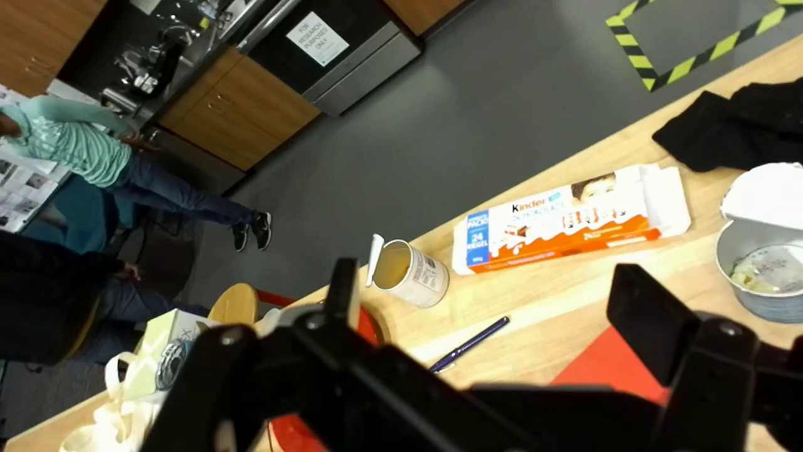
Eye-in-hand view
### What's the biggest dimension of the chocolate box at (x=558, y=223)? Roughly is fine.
12 in

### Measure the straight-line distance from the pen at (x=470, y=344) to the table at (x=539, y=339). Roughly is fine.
4 in

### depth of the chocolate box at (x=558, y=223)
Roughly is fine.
23 in

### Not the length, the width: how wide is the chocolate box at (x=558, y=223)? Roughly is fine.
4 in

